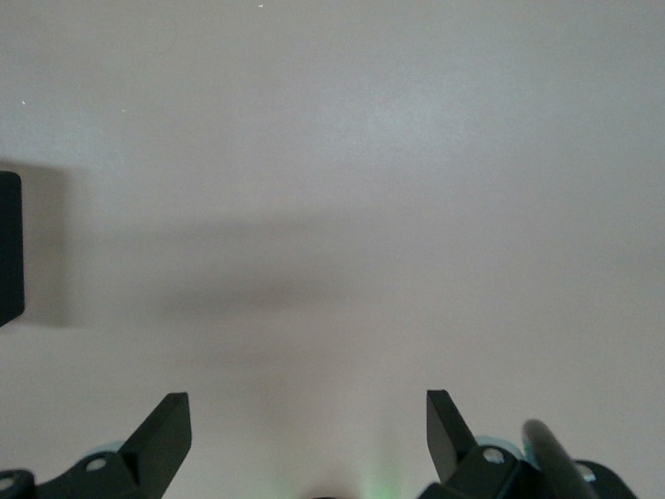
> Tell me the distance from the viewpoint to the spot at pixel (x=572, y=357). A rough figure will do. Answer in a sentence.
The range from the camera to the spot at pixel (x=572, y=357) is 65 cm.
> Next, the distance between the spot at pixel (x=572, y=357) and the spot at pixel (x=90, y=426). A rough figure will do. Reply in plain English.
Straight-line distance, the spot at pixel (x=572, y=357) to the spot at pixel (x=90, y=426): 81 cm.
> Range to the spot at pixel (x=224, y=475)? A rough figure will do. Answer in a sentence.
The camera is separated from the spot at pixel (x=224, y=475) by 70 cm.
